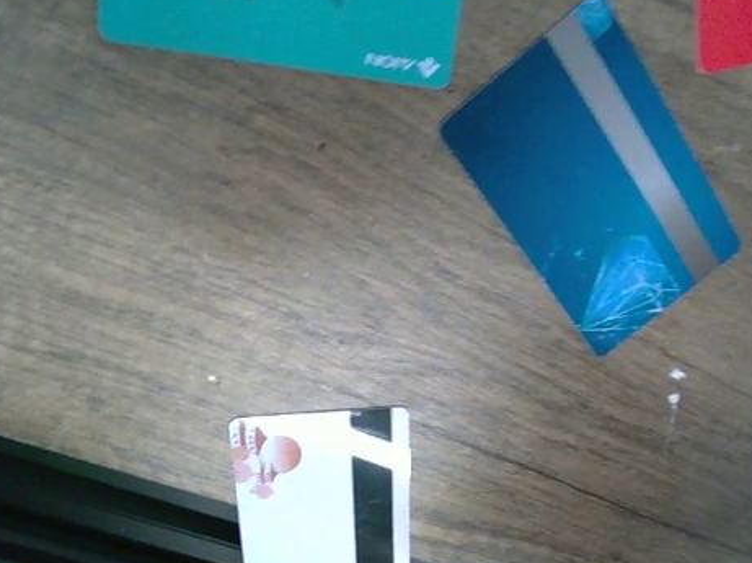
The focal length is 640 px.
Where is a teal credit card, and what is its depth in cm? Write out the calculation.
Position in the image: (369, 28)
Edge pixels: (101, 33), (457, 33)
Size in the image = 457 - 101 = 356 px
Physical size ≈ 8.7 cm
Depth = focal length × physical size / size in the image = 640 × 8.7 / 356 = 15.6 cm
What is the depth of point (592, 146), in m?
0.17
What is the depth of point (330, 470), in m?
0.20
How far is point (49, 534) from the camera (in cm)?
20.1
